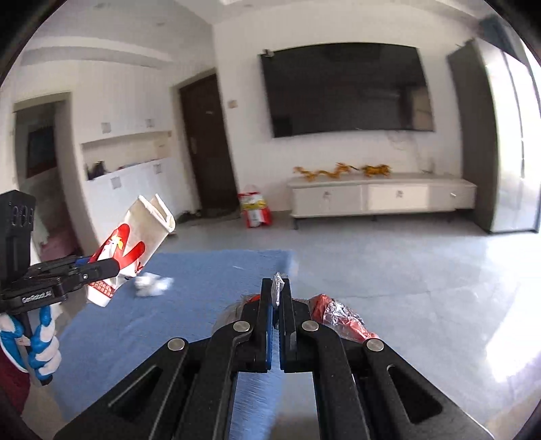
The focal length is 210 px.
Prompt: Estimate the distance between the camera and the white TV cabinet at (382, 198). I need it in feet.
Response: 5.1 feet

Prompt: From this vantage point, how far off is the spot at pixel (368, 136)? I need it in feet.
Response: 5.2 feet

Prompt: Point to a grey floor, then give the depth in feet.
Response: (406, 271), 3.4 feet

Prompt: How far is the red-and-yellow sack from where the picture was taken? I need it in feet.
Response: 6.4 feet

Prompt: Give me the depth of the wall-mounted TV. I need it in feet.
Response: 4.7 feet

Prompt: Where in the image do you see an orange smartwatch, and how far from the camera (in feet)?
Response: no orange smartwatch in this image

